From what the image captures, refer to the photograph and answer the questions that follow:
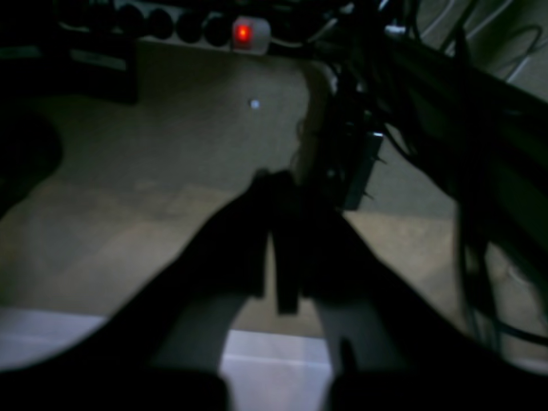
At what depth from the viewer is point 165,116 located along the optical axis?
606 mm

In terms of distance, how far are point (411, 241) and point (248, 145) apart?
18.85 inches

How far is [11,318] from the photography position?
1019 mm

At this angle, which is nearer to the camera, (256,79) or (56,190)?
(256,79)

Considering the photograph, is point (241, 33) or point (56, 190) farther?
point (56, 190)

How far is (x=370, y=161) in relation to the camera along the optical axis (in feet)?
2.011

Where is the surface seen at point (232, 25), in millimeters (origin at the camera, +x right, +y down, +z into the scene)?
(-58, -252, 436)

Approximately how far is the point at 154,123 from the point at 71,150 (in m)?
0.202

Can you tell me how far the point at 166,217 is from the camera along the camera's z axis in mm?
757

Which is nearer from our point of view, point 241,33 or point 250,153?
point 241,33

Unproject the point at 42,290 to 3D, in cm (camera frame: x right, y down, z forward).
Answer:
(-70.6, 25.9, 94.5)

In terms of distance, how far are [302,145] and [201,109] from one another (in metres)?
0.211

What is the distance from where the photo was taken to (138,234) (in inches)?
31.21

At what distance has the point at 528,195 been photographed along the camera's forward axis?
156 millimetres

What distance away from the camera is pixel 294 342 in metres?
1.102

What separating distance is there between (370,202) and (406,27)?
36.7 cm

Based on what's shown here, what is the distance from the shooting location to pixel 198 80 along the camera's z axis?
0.563 meters

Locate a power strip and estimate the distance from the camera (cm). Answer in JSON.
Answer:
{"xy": [203, 25], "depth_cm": 43.5}
